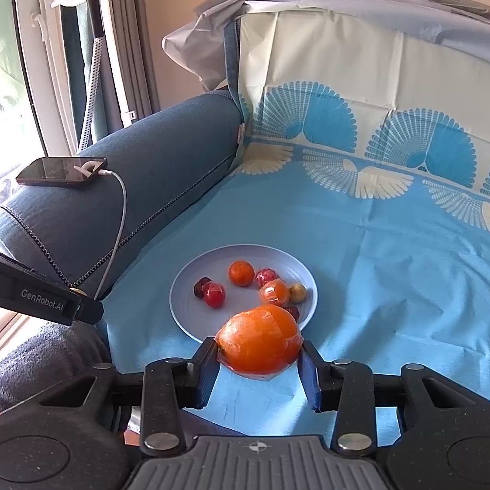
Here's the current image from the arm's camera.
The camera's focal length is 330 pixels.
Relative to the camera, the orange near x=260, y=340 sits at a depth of 12.2 cm.
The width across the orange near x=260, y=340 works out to 3.4 cm.
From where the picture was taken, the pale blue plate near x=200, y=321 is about 42.3 cm away.
